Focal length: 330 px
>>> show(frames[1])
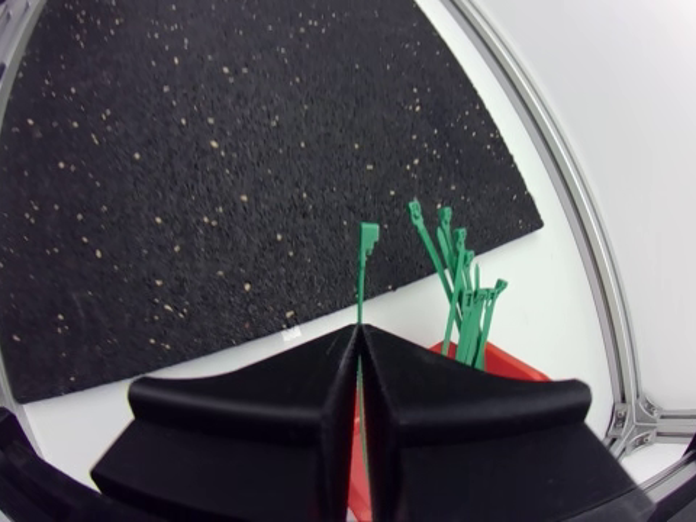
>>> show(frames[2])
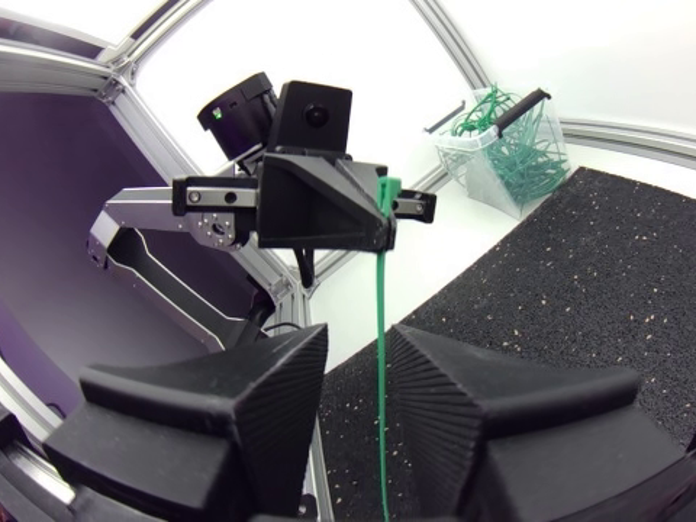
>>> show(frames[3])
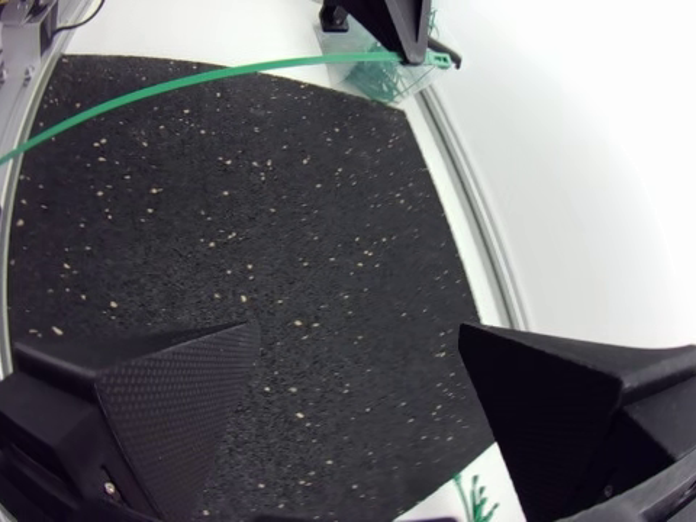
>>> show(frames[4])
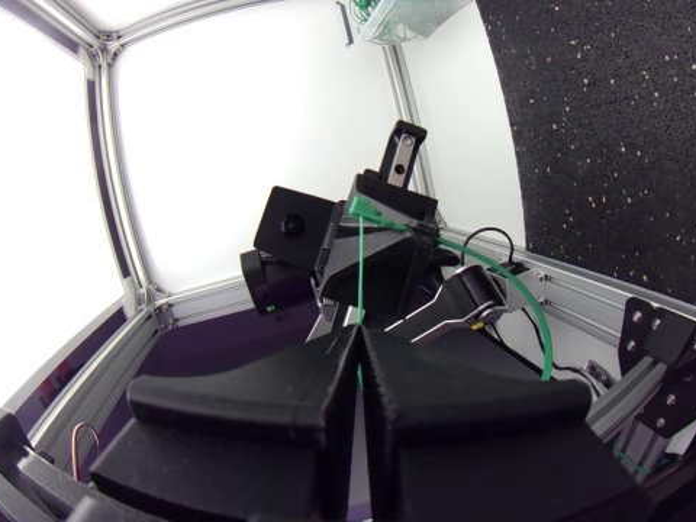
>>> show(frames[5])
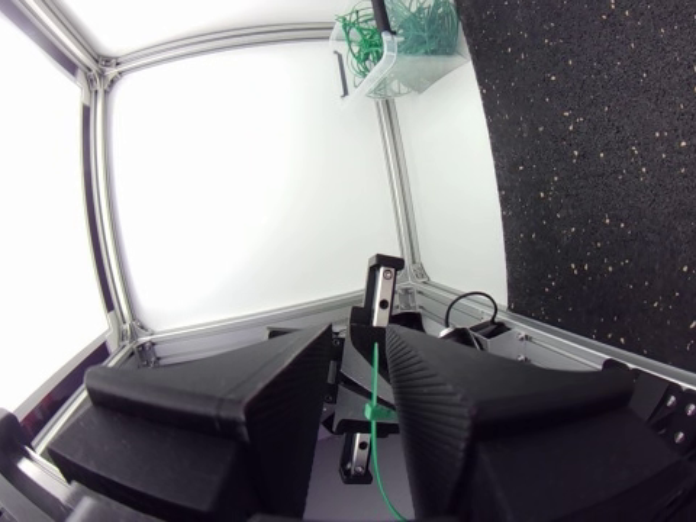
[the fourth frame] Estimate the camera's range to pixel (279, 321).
Estimated at 2916 millimetres.
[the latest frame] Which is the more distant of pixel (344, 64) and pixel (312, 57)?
Farther: pixel (312, 57)
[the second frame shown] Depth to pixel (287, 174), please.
The camera is 155 millimetres from pixel (287, 174).
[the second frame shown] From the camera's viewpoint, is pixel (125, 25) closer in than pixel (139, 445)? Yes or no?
no
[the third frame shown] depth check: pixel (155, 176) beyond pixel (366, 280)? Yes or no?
no
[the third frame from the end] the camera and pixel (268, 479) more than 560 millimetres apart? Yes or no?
no
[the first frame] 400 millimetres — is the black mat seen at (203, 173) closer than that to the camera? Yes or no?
yes
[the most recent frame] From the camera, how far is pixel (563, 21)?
Depth: 251 millimetres.
